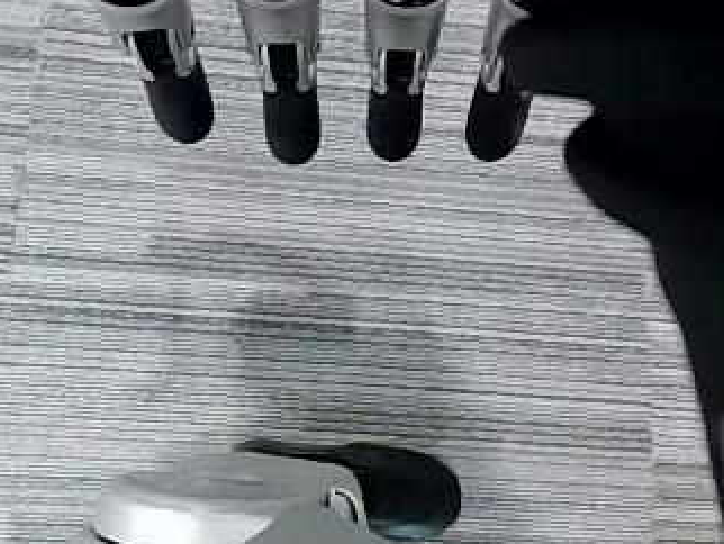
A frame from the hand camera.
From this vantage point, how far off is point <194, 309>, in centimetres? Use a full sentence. Point <194, 309> appears at a camera distance of 55.2 cm.
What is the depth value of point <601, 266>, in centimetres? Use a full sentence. The z-distance from the camera to point <601, 266> is 61.0 cm.
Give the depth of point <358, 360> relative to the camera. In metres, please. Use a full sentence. The z-distance from the camera to point <358, 360> is 0.563 m.
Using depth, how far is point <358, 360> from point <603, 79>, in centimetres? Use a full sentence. As the crow flies, point <358, 360> to point <603, 79> is 50.8 cm.
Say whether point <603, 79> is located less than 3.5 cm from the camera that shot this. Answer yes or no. No.
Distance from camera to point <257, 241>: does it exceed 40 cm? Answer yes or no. Yes.
